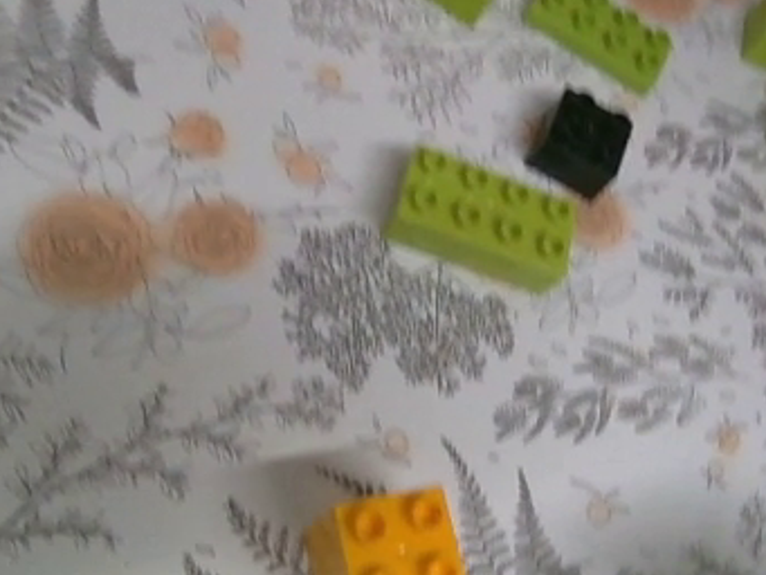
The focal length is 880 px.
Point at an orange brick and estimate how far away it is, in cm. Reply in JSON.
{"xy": [387, 560], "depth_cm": 22.6}
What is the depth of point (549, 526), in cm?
28.6
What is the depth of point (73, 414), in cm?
25.5
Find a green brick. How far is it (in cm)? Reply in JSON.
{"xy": [461, 212], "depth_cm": 30.0}
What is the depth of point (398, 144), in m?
0.33
